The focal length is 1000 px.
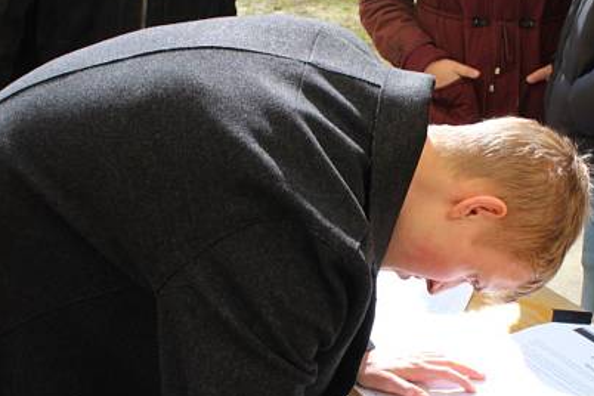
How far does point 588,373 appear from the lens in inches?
63.1

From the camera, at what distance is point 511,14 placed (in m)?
2.39

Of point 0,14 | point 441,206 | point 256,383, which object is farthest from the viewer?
point 0,14

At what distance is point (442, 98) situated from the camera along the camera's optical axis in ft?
8.11

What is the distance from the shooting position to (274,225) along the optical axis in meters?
1.04

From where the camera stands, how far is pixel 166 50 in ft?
3.84

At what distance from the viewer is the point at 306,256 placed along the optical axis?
1.05m

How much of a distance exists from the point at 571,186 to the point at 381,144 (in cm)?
29

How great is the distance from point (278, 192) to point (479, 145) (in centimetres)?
34

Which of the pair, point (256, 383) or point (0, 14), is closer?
point (256, 383)

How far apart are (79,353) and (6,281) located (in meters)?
0.13

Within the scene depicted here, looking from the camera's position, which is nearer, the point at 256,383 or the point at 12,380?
the point at 256,383

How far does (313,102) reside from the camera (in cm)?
113

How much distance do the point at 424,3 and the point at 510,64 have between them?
11.0 inches

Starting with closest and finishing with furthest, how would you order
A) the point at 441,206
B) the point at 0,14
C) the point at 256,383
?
the point at 256,383, the point at 441,206, the point at 0,14

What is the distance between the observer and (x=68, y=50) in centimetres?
214

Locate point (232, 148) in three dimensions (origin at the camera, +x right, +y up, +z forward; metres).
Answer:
(-0.07, 0.05, 1.04)

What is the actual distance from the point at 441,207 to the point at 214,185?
0.33 metres

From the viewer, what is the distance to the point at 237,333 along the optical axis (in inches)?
40.5

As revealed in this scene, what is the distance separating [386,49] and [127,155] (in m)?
1.56

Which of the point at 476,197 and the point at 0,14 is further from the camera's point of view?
the point at 0,14

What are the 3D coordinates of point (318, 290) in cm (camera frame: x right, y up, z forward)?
(2, -10, 106)

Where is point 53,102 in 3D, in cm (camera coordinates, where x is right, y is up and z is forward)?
(-27, 11, 116)
